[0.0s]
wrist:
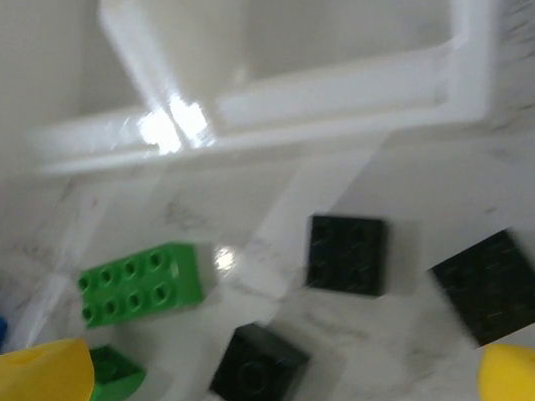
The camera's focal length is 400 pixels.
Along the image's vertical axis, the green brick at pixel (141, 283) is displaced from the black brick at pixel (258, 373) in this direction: up.
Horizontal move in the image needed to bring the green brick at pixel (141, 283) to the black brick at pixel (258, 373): right.
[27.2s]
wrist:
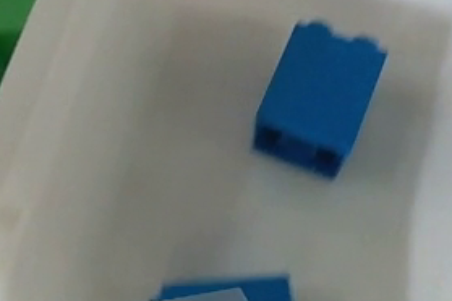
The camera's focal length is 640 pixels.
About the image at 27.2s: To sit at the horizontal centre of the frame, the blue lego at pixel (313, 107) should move left.
